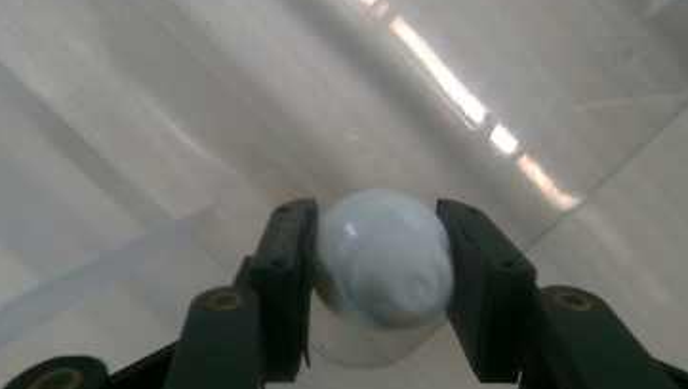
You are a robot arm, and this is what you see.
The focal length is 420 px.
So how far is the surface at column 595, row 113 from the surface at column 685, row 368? 4 inches
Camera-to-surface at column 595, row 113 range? 6 inches
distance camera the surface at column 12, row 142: 6 inches
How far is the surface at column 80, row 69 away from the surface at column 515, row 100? 6 inches
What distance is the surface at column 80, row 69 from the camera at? 6 inches
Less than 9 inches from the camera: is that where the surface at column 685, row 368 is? Yes
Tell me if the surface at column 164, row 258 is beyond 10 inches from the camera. No
